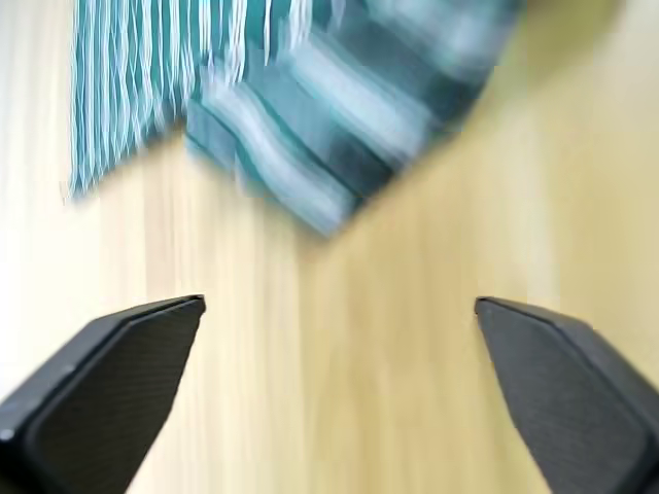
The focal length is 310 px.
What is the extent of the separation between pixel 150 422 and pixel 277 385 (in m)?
0.093

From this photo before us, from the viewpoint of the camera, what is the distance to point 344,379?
5.52 inches

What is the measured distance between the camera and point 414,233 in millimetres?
126

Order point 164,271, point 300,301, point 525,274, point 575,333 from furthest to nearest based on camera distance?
point 164,271
point 300,301
point 525,274
point 575,333

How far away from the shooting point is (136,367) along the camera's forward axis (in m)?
0.068

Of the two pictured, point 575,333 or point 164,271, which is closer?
point 575,333

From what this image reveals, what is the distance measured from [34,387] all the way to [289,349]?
0.370 feet

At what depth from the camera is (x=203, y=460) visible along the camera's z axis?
0.624ft

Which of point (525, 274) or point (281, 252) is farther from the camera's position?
point (281, 252)

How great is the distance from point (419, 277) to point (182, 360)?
0.288ft

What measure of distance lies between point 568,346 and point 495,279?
0.053 meters

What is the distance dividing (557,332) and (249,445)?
6.41 inches

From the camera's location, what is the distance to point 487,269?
0.113 meters

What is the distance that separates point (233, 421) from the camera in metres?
0.178

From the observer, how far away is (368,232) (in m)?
0.135

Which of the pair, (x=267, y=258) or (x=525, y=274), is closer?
(x=525, y=274)

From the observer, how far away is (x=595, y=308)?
0.099m

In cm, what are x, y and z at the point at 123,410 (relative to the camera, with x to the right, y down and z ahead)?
(-4.3, 2.8, 6.3)

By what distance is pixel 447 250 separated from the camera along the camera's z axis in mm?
119

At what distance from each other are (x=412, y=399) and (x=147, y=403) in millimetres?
92

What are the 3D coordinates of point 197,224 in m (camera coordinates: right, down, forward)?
(-0.089, -0.031, 0.202)

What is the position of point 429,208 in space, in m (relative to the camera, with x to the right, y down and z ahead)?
(0.038, -0.025, 0.123)

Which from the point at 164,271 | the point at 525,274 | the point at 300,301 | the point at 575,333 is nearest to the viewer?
the point at 575,333
